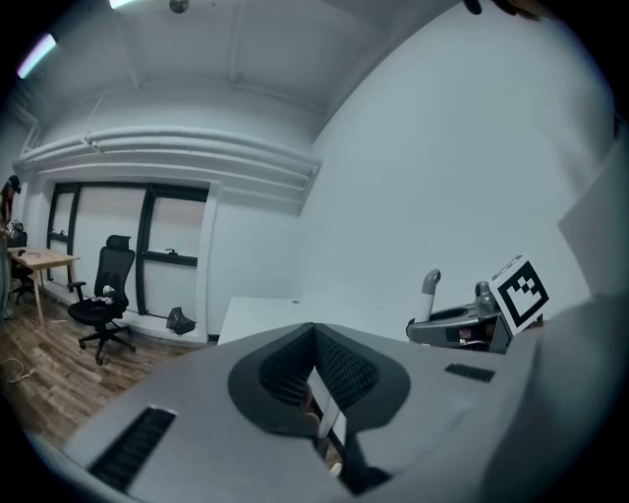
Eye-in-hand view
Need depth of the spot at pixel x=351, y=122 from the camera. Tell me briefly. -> I'd say 35.3 in.
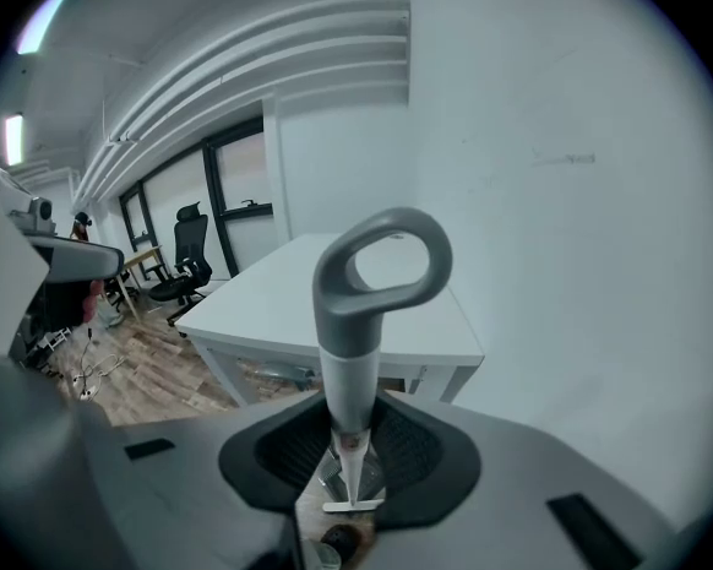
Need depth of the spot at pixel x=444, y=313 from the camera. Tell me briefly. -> I'd say 12.9 in.
